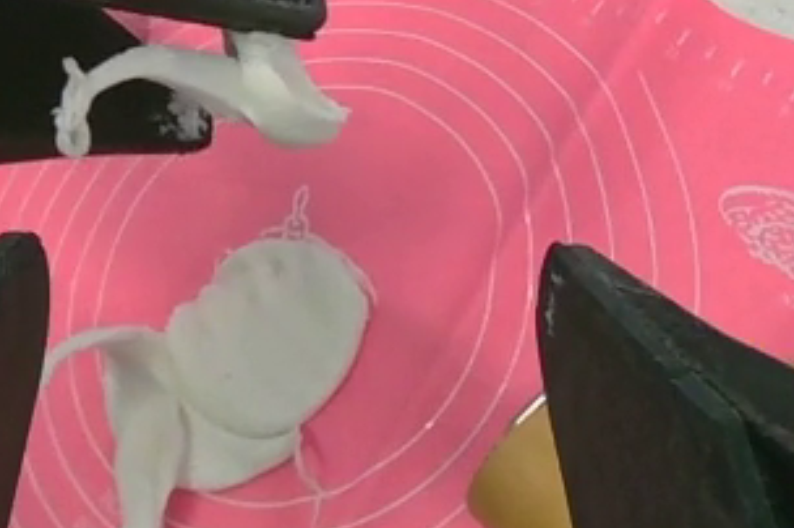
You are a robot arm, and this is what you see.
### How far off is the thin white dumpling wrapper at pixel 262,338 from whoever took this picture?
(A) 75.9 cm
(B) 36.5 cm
(B)

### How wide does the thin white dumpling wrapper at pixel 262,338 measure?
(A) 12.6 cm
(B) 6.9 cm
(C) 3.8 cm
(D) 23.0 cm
(B)

